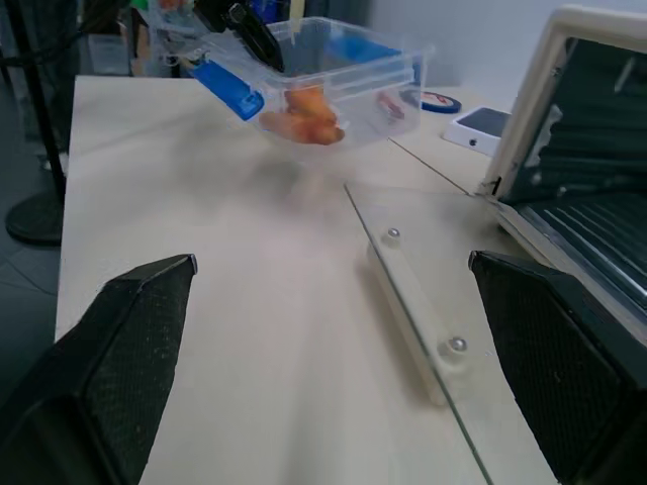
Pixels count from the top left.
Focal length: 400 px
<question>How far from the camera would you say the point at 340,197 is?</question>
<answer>The camera is separated from the point at 340,197 by 39.3 cm.</answer>
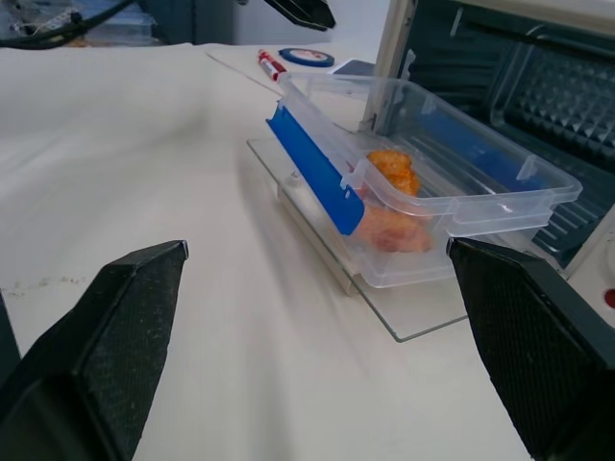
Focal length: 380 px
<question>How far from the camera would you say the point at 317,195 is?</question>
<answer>The camera is separated from the point at 317,195 by 25.1 cm.</answer>
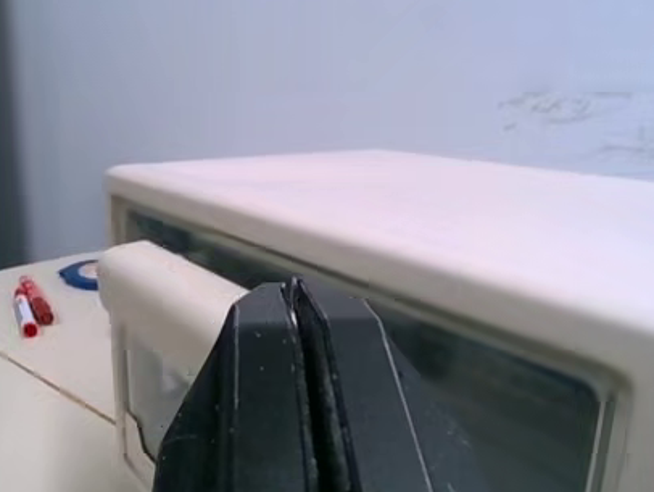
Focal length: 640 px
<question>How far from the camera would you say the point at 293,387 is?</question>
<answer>The camera is separated from the point at 293,387 by 6.8 cm.</answer>
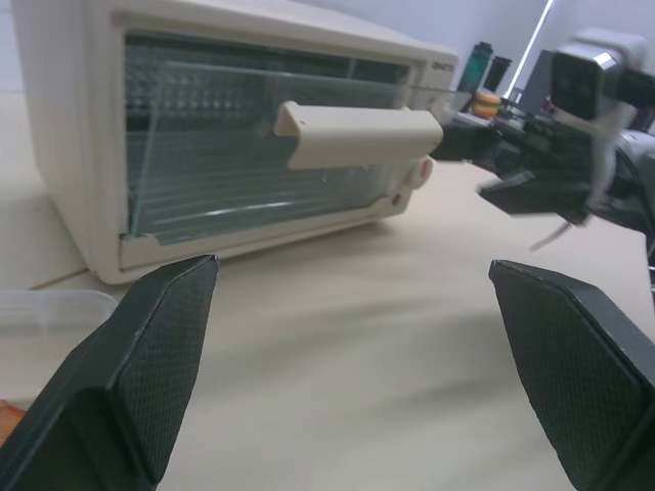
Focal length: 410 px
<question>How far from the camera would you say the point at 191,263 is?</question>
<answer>The camera is separated from the point at 191,263 by 8.7 cm.</answer>
